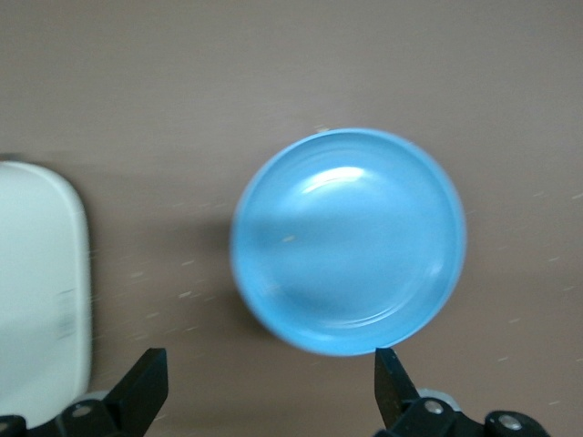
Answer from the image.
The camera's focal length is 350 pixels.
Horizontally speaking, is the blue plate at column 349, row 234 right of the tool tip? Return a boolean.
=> True
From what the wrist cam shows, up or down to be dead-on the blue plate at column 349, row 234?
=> up
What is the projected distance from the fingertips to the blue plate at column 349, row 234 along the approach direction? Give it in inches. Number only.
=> 6.4
